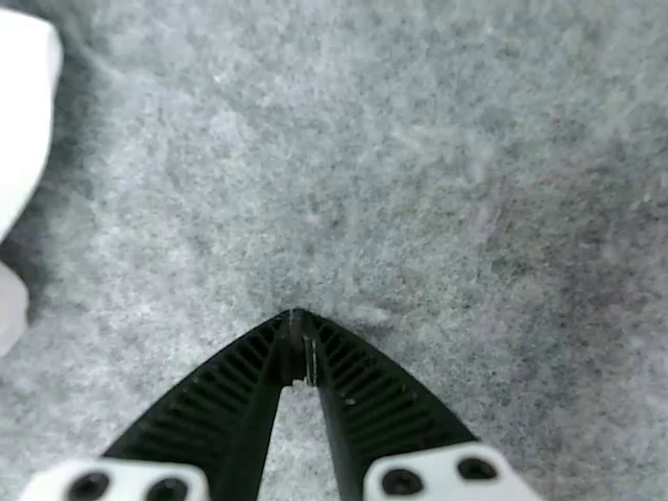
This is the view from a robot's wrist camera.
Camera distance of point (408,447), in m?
0.08m

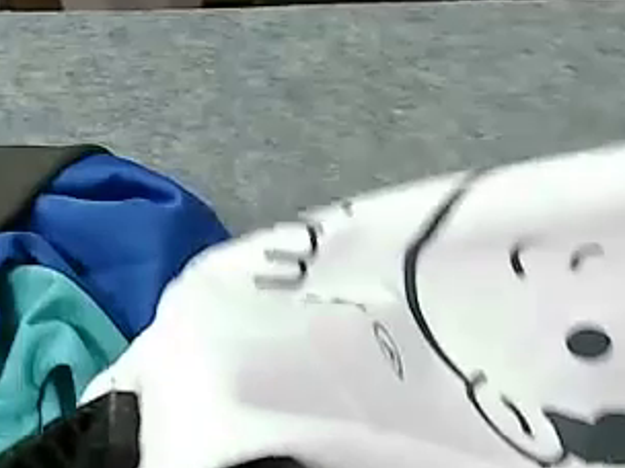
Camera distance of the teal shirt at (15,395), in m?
0.32m

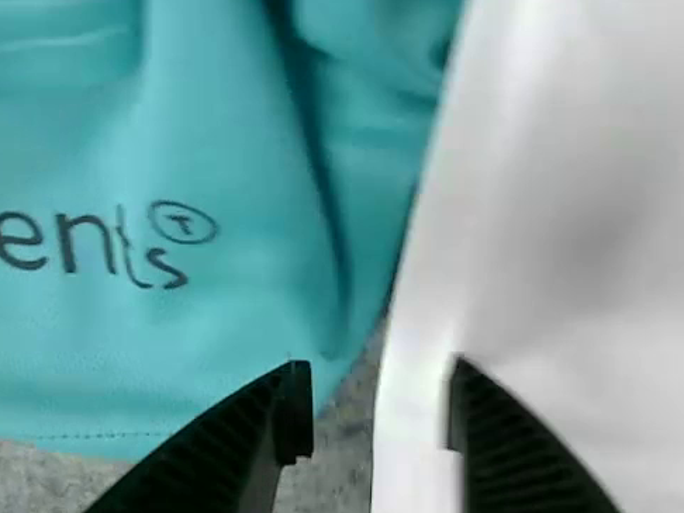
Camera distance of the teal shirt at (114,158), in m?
0.12m

